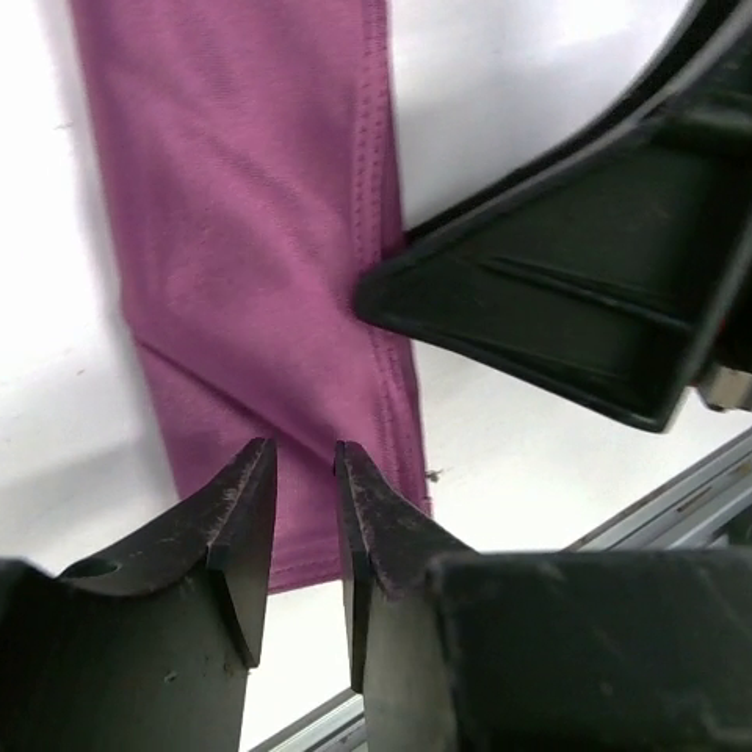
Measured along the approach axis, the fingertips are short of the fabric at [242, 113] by 0.080 metres.
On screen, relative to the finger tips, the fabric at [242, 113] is higher.
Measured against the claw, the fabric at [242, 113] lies left.
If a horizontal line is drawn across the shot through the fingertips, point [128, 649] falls below it.
